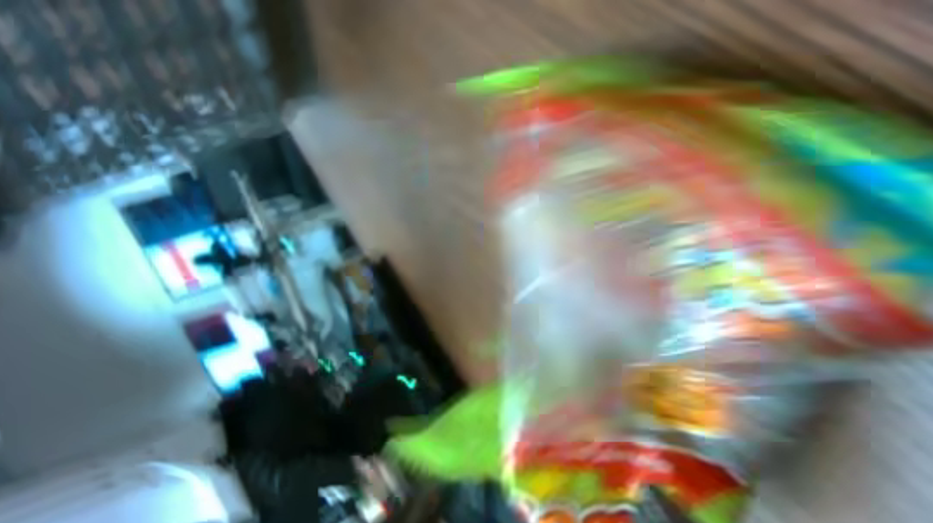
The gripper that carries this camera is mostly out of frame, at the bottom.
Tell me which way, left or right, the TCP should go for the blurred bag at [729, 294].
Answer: right
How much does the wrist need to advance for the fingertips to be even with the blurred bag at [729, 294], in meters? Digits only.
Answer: 0.02
